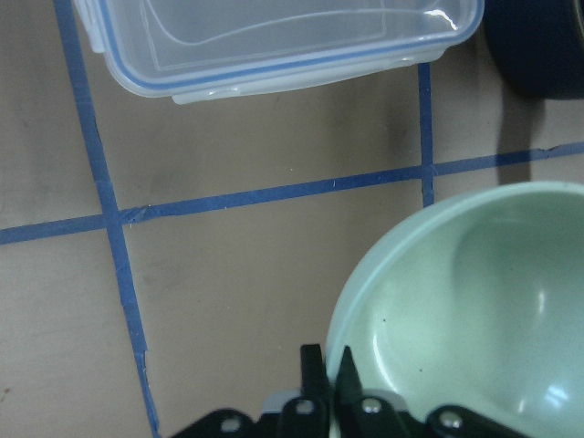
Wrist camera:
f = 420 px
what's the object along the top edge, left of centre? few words clear plastic container
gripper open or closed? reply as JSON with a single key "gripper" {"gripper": "closed"}
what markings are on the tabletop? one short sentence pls Blue tape lines cross each other to form a grid on the tabletop.
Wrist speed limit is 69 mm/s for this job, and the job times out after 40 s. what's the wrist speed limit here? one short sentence The wrist speed limit is 69 mm/s.
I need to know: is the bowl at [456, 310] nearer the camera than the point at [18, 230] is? yes
